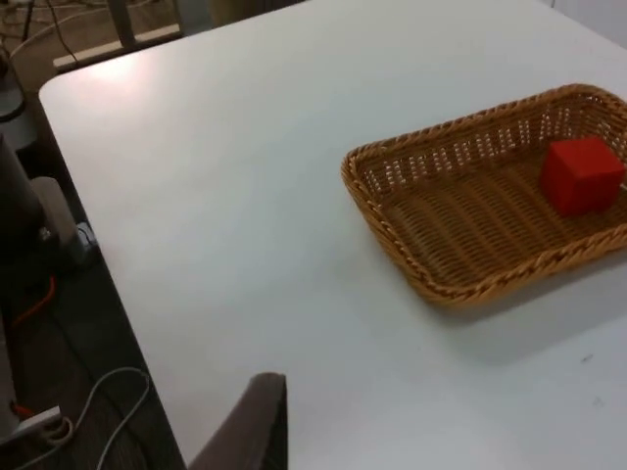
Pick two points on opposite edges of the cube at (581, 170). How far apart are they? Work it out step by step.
Physical size ≈ 6.7 cm
Endpoints: (578, 139), (587, 211)
Size in pixels = √((587 − 578)² + (211 − 139)²) = 73 px
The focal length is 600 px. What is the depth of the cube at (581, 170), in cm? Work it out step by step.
Depth = focal length × physical size / size in pixels = 600 × 6.7 / 73 = 55.1 cm
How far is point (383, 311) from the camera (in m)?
0.52
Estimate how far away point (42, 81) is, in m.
2.27
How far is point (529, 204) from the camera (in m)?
0.58
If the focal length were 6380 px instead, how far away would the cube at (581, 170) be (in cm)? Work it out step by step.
Depth = focal length × physical size / size in pixels = 6380 × 6.7 / 73 = 585.6 cm
